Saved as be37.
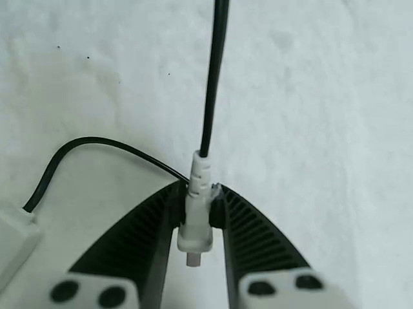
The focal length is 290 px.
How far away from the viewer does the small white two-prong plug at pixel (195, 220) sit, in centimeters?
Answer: approximately 13 cm
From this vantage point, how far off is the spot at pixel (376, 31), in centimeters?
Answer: approximately 18 cm
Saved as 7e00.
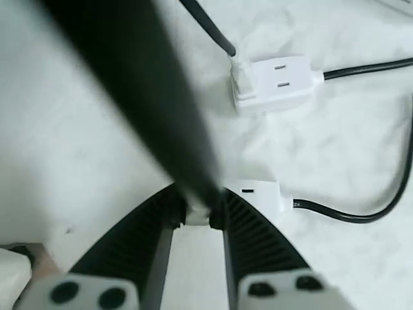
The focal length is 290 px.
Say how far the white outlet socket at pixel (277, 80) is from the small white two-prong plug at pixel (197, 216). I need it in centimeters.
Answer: approximately 12 cm
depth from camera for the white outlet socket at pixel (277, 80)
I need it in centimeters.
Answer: approximately 20 cm
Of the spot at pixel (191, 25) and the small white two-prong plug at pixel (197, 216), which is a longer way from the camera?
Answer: the spot at pixel (191, 25)
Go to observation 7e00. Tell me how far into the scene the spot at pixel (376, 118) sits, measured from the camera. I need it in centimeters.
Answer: approximately 18 cm
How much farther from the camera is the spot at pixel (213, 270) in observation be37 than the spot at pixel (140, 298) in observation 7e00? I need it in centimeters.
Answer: 10 cm
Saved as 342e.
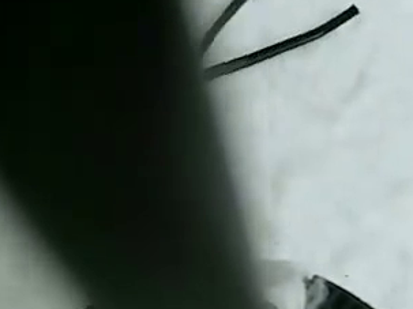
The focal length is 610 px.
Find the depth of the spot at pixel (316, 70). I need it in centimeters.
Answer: approximately 26 cm
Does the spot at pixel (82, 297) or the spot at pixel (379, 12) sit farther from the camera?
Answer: the spot at pixel (379, 12)
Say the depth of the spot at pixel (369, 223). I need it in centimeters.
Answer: approximately 23 cm
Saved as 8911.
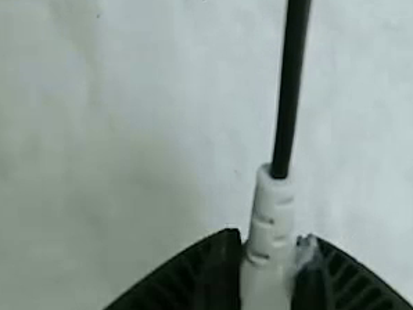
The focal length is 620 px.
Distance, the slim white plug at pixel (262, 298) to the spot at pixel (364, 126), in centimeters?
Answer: approximately 7 cm
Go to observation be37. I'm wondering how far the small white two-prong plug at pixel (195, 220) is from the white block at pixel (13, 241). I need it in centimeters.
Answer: approximately 13 cm
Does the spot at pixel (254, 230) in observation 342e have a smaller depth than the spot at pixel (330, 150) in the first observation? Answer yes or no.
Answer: no
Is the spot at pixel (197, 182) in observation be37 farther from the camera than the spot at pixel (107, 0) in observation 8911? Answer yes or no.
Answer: no
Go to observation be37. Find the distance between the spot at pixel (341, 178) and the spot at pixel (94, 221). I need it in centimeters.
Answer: approximately 16 cm
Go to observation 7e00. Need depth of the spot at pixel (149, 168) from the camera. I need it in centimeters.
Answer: approximately 20 cm
